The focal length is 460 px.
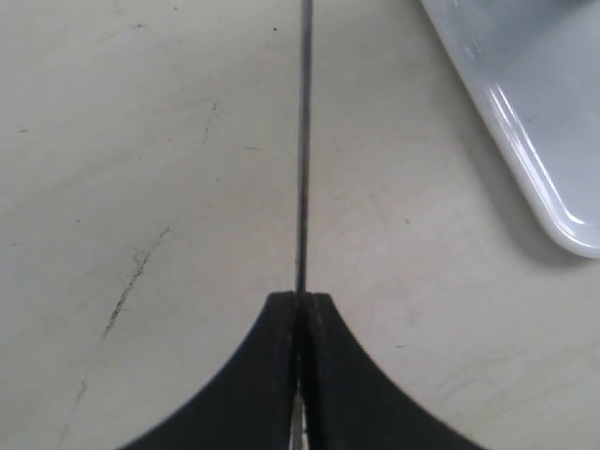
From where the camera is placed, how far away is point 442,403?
0.777 ft

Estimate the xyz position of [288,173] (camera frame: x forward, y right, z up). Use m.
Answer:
(0.243, -0.005, 0.016)

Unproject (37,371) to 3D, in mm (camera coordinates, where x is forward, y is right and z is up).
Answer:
(242, -135, -87)

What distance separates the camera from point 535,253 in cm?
23.9

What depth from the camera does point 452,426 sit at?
9.31 inches

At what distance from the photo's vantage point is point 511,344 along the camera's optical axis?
0.778 ft

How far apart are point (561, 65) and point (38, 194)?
280mm

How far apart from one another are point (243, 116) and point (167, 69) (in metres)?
0.05

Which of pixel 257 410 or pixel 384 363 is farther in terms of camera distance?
pixel 384 363

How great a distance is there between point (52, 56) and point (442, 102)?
0.682 ft

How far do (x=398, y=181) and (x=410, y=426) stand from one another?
0.19 metres

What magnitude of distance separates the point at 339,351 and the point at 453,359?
174 millimetres

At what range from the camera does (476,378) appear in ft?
0.78

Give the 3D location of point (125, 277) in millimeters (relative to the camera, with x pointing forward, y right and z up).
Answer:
(243, -90, -38)

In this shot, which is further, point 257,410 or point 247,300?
point 247,300

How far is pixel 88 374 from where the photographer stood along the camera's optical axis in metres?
0.24

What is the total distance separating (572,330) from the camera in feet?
0.78

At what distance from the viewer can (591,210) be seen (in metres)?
0.24

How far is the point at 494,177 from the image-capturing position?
24.0 centimetres

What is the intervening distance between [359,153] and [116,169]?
0.13 m
